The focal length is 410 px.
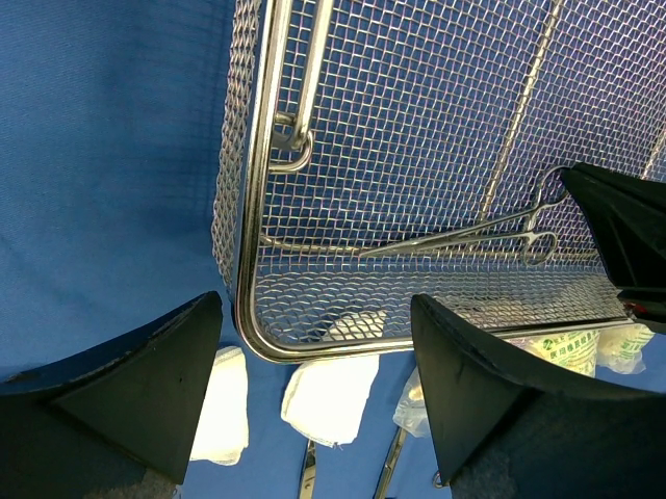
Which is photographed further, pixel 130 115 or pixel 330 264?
pixel 330 264

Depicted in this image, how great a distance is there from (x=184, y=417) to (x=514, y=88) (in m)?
0.224

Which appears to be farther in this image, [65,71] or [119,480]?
[65,71]

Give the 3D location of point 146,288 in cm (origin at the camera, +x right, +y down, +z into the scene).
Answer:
(-8.2, 1.5, 18.1)

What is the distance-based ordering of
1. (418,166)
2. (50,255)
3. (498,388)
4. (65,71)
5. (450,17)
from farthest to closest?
1. (418,166)
2. (450,17)
3. (50,255)
4. (65,71)
5. (498,388)

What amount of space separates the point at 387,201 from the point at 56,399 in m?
0.180

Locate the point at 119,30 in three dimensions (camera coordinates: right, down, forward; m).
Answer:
(-0.073, -0.077, 0.139)

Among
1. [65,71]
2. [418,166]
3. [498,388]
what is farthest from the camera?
[418,166]

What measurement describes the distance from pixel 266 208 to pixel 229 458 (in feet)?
0.451

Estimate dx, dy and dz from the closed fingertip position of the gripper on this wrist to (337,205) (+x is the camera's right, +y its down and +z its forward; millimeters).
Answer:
(8, -42, 57)

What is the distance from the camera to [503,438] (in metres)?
0.071

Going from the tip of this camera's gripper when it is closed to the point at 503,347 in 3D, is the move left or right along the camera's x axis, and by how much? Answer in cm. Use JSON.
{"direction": "right", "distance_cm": 4.5}

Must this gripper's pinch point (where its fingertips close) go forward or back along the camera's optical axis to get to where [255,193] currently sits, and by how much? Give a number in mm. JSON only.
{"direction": "back", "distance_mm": 53}

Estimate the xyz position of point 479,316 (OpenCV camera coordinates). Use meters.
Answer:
(0.075, 0.031, 0.206)

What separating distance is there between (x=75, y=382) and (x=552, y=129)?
269 millimetres

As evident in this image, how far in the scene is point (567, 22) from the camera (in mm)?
218

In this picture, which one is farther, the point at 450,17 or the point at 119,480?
the point at 450,17

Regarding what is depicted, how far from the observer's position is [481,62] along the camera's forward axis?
8.15 inches

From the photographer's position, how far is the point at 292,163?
177mm

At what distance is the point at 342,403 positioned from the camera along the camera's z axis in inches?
9.35

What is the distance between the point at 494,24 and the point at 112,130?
0.599 ft

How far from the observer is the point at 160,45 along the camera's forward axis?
5.75 inches

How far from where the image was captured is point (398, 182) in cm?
21.7

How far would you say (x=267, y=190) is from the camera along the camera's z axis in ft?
0.620

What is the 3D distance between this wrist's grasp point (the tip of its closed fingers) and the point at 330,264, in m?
0.064

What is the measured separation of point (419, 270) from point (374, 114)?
95 millimetres

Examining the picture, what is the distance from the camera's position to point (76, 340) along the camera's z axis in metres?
0.177
